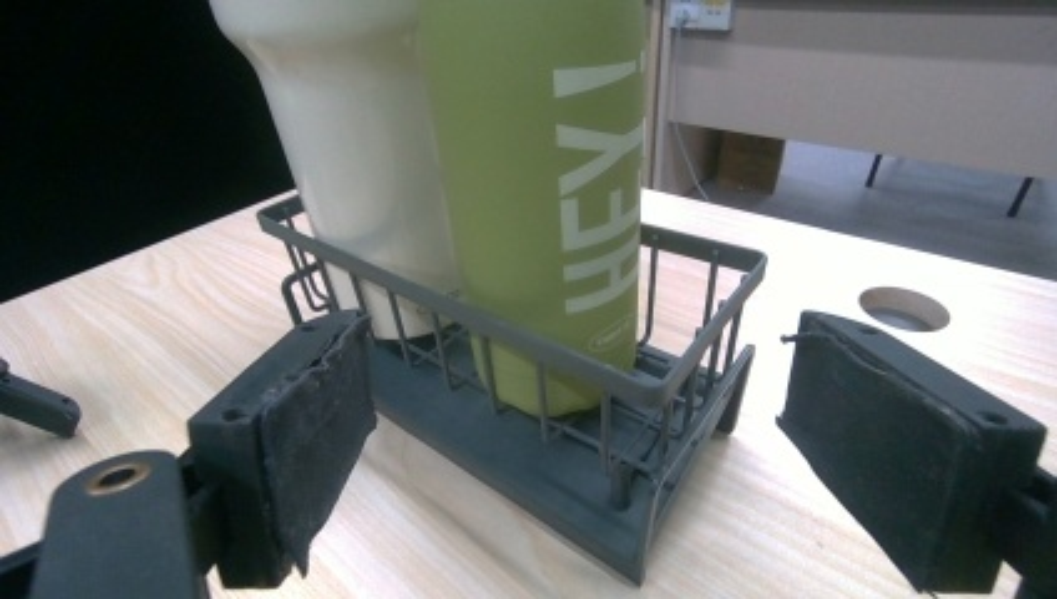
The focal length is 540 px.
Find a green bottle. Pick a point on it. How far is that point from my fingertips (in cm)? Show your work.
Where the fingertips would meet: at (570, 330), depth ~ 11.2 cm
Green bottle: at (534, 63), depth ~ 14.4 cm
Ahead = object depth - fingertip depth = 14.4 - 11.2 = 3.2 cm
Right of the fingertips ~ -0.7 cm
Down from the fingertips ~ -6.9 cm
Distance = sqrt(ahead**2 + right**2 + down**2) = sqrt(3.2**2 + (-0.7)**2 + (-6.9)**2) = 7.6 cm
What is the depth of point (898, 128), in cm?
136.8
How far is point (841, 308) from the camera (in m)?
0.348
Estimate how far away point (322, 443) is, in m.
0.078
